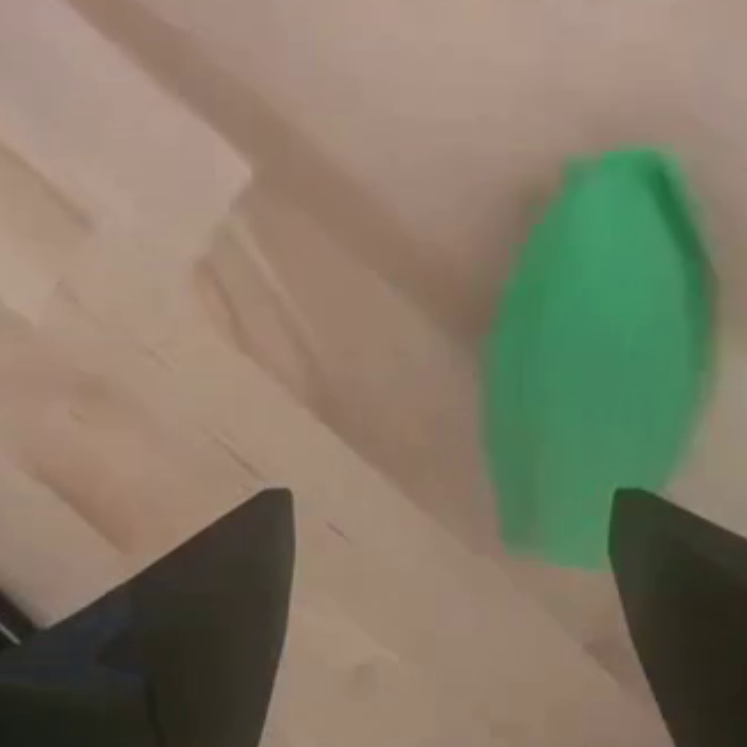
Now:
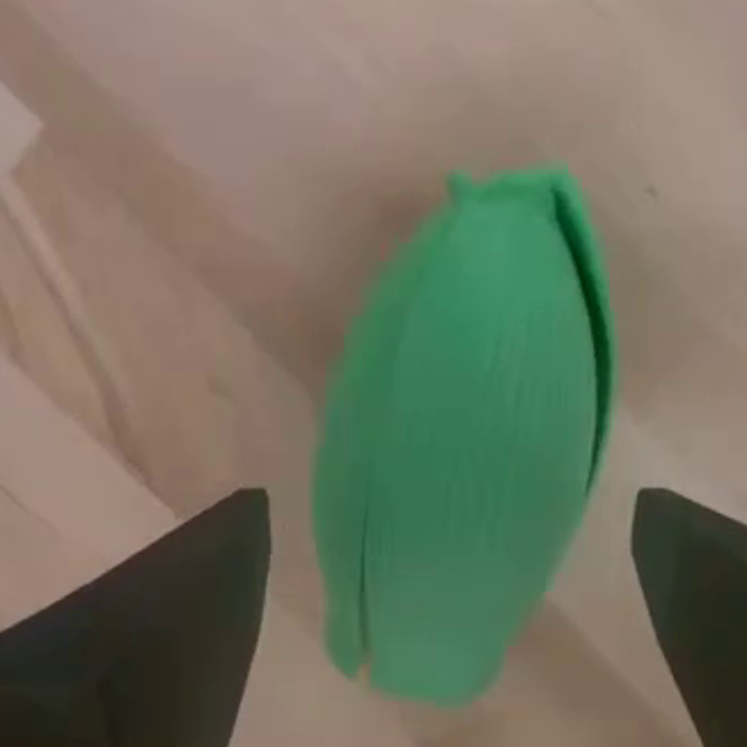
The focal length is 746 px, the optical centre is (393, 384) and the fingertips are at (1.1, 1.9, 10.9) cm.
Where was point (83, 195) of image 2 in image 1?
[286, 216]
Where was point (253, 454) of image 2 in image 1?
[427, 405]
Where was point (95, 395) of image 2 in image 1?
[302, 370]
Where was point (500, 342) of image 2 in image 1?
[613, 283]
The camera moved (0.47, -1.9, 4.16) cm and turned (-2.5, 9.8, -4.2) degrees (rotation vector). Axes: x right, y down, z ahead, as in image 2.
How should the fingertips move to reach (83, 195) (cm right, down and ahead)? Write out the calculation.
Same point in image 1: (286, 216)
Lens distortion: small
Corrected for the turn = (286, 216) rotated by (2.5, -9.8, 4.2) degrees = (164, 161)
Parallax in x = 164 - 83 = 81 px
Pixels from centre = 164 - 393 = -229 px
Depth = (focal length * move right - pixels from centre * move ahead) / parallax = (746 * 0.47 - (-229) * 4.16) / 81 = (350.62 - (-952.64)) / 81 = 1303.26 / 81 = 16.1 cm
Right of the camera = (x - centre x) * depth / focal length = (83 - 393) * 16.1 / 746 = -6.7 cm
Down from the camera = (y - centre y) * depth / focal length = (195 - 384) * 16.1 / 746 = -4.1 cm
Offset = (right, down, depth) - fingertips = (-6.7, -4.1, 16.1) - (1.1, 1.9, 10.9) = (-7.8, -6.0, 5.2) cm
Is that point where the fingertips would close? no
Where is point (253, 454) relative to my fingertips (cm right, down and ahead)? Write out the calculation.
Same point in image 1: (427, 405)
Lens distortion: small
Corrected for the turn = (427, 405) rotated by (2.5, -9.8, 4.2) degrees = (299, 370)
Parallax in y = 370 - 454 = -84 px
Pixels from centre = 370 - 384 = -14 px
Depth = (focal length * move down - pixels from centre * move ahead) / parallax = (746 * (-1.9) - (-14) * 4.16) / (-84) = (-1417.4 - (-58.24)) / (-84) = -1359.16 / (-84) = 16.2 cm
Right of the camera = (x - centre x) * depth / focal length = (253 - 393) * 16.2 / 746 = -3.0 cm
Down from the camera = (y - centre y) * depth / focal length = (454 - 384) * 16.2 / 746 = 1.5 cm
Offset = (right, down, depth) - fingertips = (-3.0, 1.5, 16.2) - (1.1, 1.9, 10.9) = (-4.1, -0.4, 5.3) cm
Is that point where the fingertips would close? no
